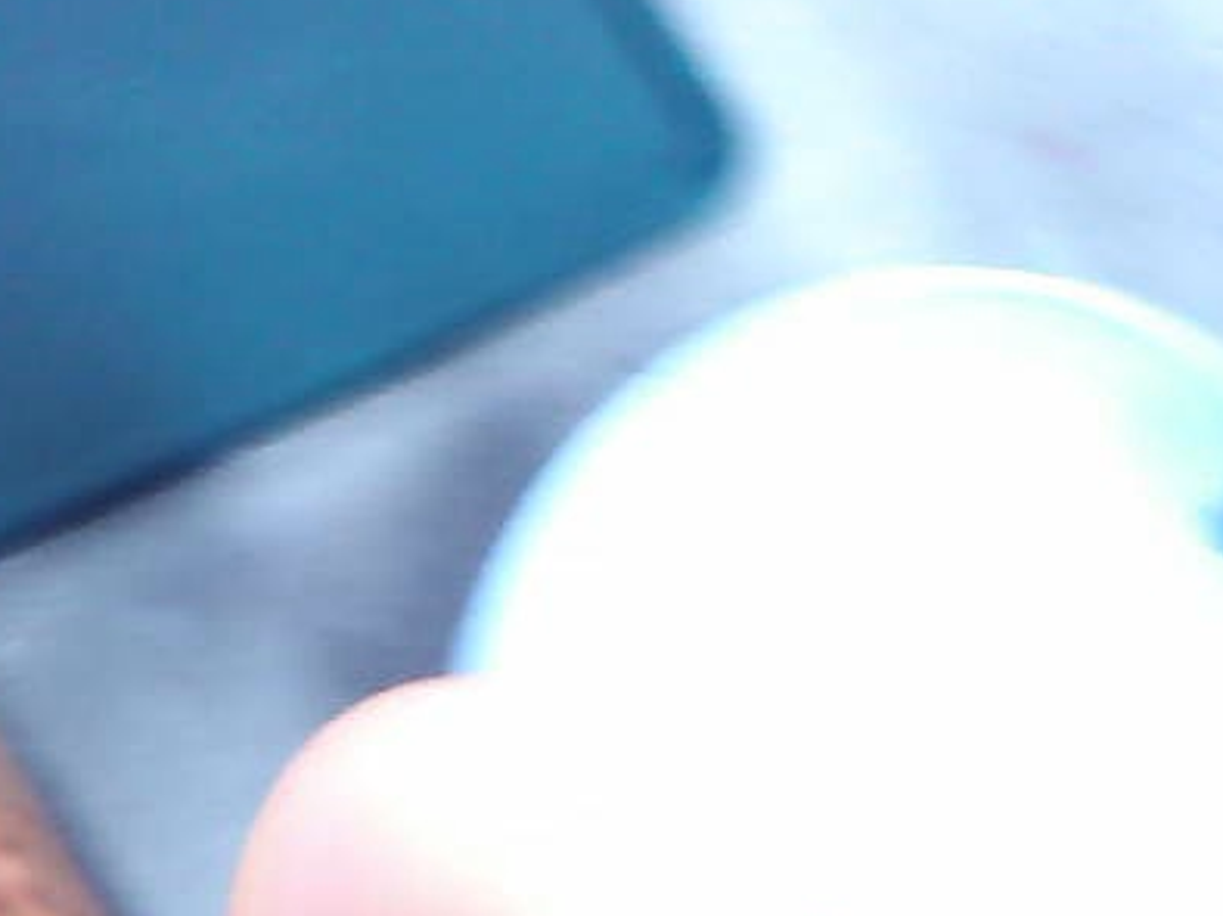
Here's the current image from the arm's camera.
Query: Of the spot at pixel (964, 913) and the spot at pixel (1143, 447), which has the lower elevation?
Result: The spot at pixel (964, 913)
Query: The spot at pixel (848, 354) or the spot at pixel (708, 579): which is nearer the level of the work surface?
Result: The spot at pixel (708, 579)
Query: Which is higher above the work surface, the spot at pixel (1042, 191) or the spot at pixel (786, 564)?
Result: The spot at pixel (786, 564)
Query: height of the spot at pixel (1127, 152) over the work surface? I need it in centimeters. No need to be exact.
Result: 0 cm
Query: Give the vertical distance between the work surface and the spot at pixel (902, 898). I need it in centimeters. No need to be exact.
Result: 6 cm
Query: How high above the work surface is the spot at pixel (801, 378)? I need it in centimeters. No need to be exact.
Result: 8 cm
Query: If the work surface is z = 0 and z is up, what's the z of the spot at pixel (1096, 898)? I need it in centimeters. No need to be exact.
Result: 7 cm
